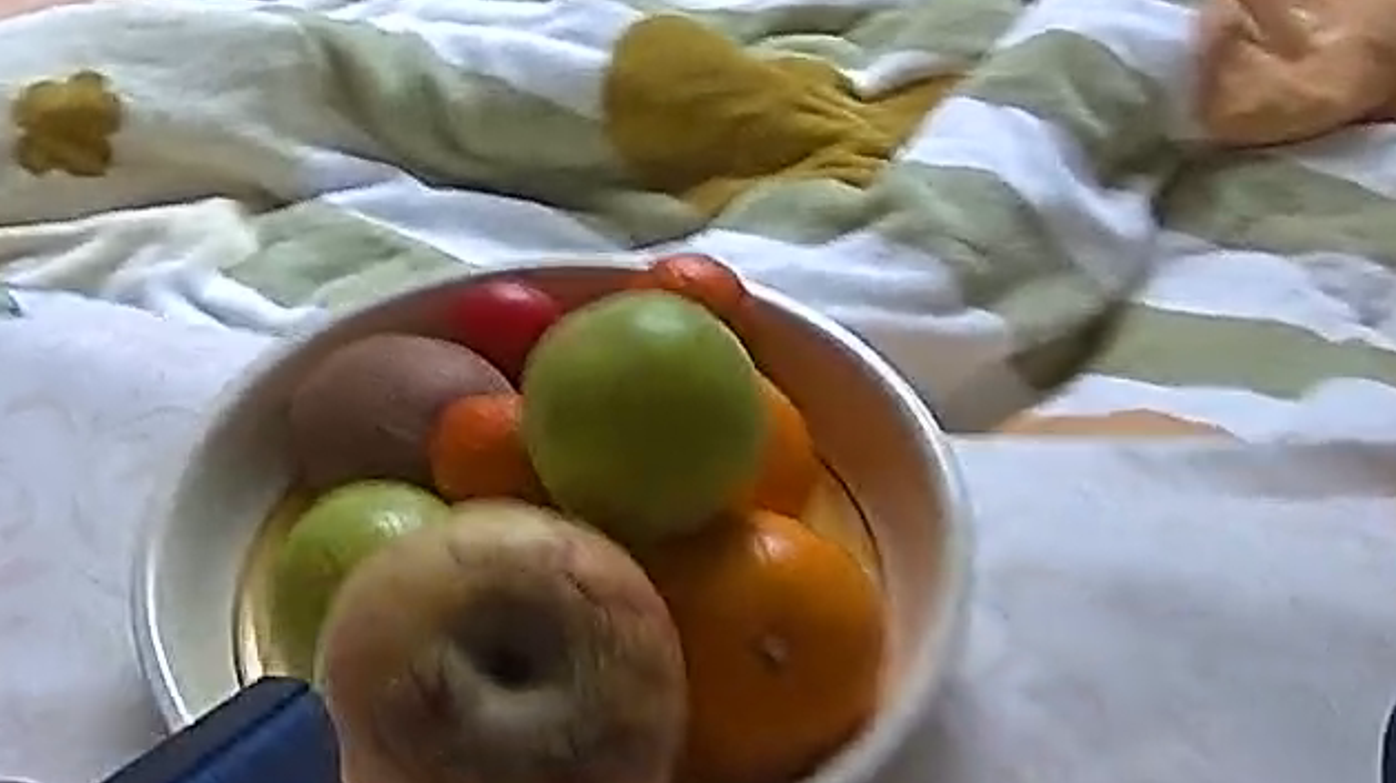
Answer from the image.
Prompt: A horizontal line sweeps up the photo from the bottom edge. Which of the round green fruit at x=646, y=395 or the large orange at x=782, y=626 does it touch first?
Response: the large orange

Prompt: If paint floods the photo upward from the bottom, does the round green fruit at x=646, y=395 stay clear of it longer than the large orange at x=782, y=626?
Response: yes

